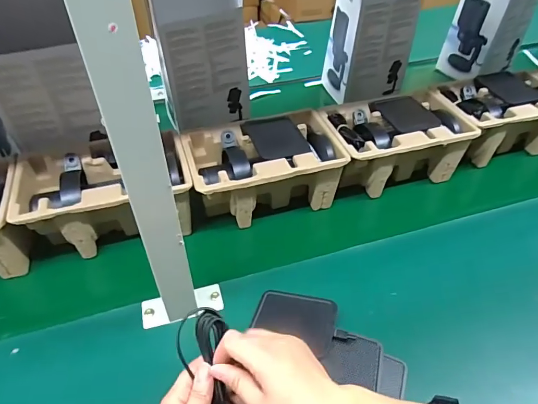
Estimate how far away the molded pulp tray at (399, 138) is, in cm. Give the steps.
Edges: (344, 168), (479, 135)
True span: about 24.3 cm
Span in the image = sqrt((479 - 344)^2 + (168 - 135)^2) = 139 px
Focal length: about 390 px
Depth = focal length * true span / span in the image = 390 * 24.3 / 139 = 68.2 cm
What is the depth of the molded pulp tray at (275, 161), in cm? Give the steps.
Edges: (193, 186), (345, 150)
True span: about 25.0 cm
Span in the image = sqrt((345 - 193)^2 + (186 - 150)^2) = 156 px
Depth = focal length * true span / span in the image = 390 * 25.0 / 156 = 62.5 cm
